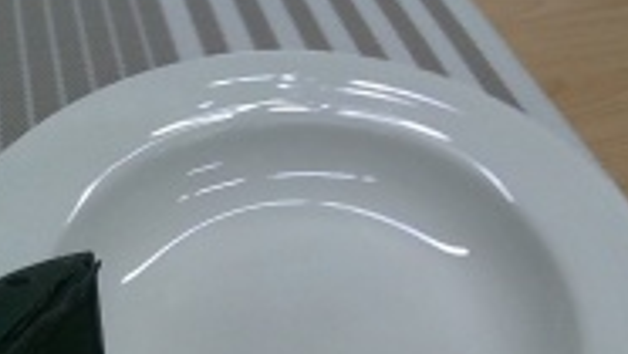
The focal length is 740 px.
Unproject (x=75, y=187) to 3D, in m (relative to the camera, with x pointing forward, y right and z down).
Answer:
(0.227, -0.072, 0.004)

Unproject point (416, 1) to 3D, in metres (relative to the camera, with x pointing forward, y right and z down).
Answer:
(0.374, 0.052, -0.087)

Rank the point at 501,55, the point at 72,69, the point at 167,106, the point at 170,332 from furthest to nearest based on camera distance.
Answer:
1. the point at 501,55
2. the point at 72,69
3. the point at 167,106
4. the point at 170,332

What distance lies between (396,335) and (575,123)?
0.145 m

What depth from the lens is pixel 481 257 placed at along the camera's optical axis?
0.237 metres

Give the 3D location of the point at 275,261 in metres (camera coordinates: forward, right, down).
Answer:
(0.239, -0.012, 0.028)

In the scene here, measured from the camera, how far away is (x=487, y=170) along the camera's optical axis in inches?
9.59

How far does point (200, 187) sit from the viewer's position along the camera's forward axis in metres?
0.249

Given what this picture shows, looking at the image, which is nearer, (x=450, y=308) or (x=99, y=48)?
(x=450, y=308)

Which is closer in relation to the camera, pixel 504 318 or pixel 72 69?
pixel 504 318

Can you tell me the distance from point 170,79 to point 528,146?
0.124 metres

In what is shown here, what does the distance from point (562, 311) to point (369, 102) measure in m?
0.099

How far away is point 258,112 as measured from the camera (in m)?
0.256

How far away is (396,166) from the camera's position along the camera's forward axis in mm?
255

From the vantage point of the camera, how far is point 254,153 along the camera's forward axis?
10.06 inches

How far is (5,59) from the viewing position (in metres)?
0.319

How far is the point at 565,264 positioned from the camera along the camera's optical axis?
218mm

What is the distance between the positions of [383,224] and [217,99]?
2.79 inches

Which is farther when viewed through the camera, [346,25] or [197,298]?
[346,25]

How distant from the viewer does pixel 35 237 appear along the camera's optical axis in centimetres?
21.2

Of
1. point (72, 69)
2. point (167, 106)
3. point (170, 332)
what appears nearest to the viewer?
point (170, 332)

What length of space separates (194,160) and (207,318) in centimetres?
5.5

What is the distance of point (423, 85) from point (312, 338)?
0.102 metres
